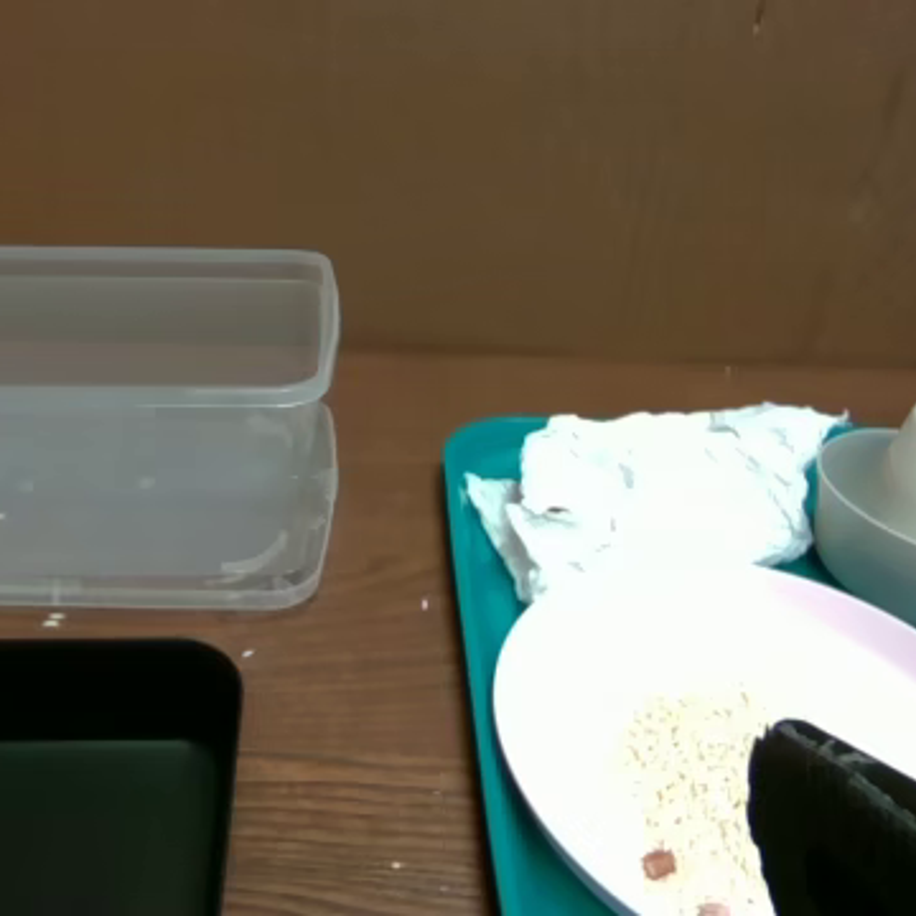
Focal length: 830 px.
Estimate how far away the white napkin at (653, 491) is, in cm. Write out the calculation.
Physical size ~ 15.7 cm
Edge pixels: (482, 517), (804, 469)
Apparent size = sqrt((804 - 482)**2 + (517 - 469)**2) = 326 px
Depth = focal length * physical size / apparent size = 830 * 15.7 / 326 = 40.0 cm
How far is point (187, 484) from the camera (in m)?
0.34
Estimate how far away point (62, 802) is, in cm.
27.3
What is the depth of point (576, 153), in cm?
54.2
